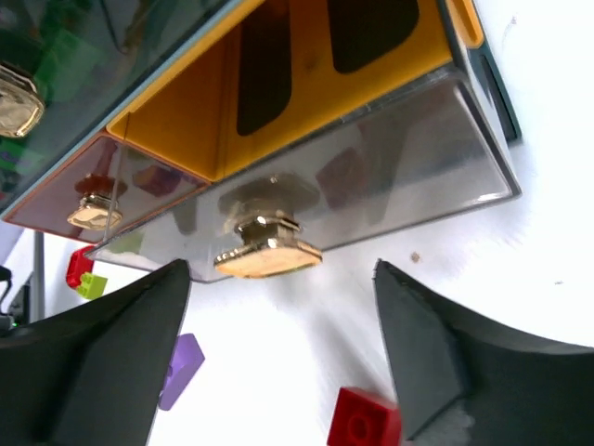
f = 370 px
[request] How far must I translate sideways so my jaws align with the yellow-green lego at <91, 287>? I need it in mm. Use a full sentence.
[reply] The side offset from the fingertips to the yellow-green lego at <91, 287> works out to 264 millimetres to the left.
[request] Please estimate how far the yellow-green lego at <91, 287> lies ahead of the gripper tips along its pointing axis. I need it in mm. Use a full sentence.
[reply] Moving straight along its axis, the tool tip reaches the level of the yellow-green lego at <91, 287> after 155 millimetres.
